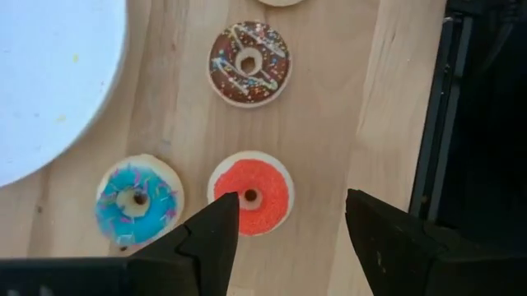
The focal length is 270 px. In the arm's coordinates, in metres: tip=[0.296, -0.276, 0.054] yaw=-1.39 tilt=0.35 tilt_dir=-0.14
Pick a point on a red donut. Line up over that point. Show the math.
Red donut: at (253, 196)
Spot straight below the gripper: (274, 183)
Offset right in the picture ≈ -0.012 m
Offset up in the picture ≈ -0.008 m
Picture right, in the arm's axes = (cos(yaw), sin(yaw)) = (cos(-1.39), sin(-1.39)) = (0.180, -0.984)
Picture up, in the arm's axes = (-sin(yaw), cos(yaw)) = (0.984, 0.180)
Move = offset right * picture right + offset up * picture up = -0.012 * (0.180, -0.984) + (-0.008) * (0.984, 0.180) = (-0.010, 0.010) m
Target = tip + move = (0.296, -0.276) + (-0.010, 0.010) = (0.286, -0.266) m
Distance to move = sqrt((-0.010)^2 + 0.010^2) = 0.014 m
Already lined up (within 0.02 m)? 0.014 < 0.02, so yes
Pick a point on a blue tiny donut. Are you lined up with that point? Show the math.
Blue tiny donut: at (137, 200)
Spot straight below the gripper: (274, 183)
Offset right in the picture ≈ -0.080 m
Offset up in the picture ≈ -0.012 m
Picture right, in the arm's axes = (cos(yaw), sin(yaw)) = (cos(-1.39), sin(-1.39)) = (0.180, -0.984)
Picture up, in the arm's axes = (-sin(yaw), cos(yaw)) = (0.984, 0.180)
Move = offset right * picture right + offset up * picture up = -0.080 * (0.180, -0.984) + (-0.012) * (0.984, 0.180) = (-0.026, 0.077) m
Target = tip + move = (0.296, -0.276) + (-0.026, 0.077) = (0.270, -0.199) m
Distance to move = sqrt((-0.026)^2 + 0.077^2) = 0.081 m
Lined up (within 0.02 m)? 0.081 >= 0.02, so no
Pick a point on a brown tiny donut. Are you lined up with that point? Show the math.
Brown tiny donut: at (248, 64)
Spot straight below the gripper: (274, 183)
Offset right in the picture ≈ -0.015 m
Offset up in the picture ≈ 0.069 m
Picture right, in the arm's axes = (cos(yaw), sin(yaw)) = (cos(-1.39), sin(-1.39)) = (0.180, -0.984)
Picture up, in the arm's axes = (-sin(yaw), cos(yaw)) = (0.984, 0.180)
Move = offset right * picture right + offset up * picture up = -0.015 * (0.180, -0.984) + 0.069 * (0.984, 0.180) = (0.065, 0.027) m
Target = tip + move = (0.296, -0.276) + (0.065, 0.027) = (0.361, -0.249) m
Distance to move = sqrt(0.065^2 + 0.027^2) = 0.070 m
Lined up (within 0.02 m)? 0.070 >= 0.02, so no
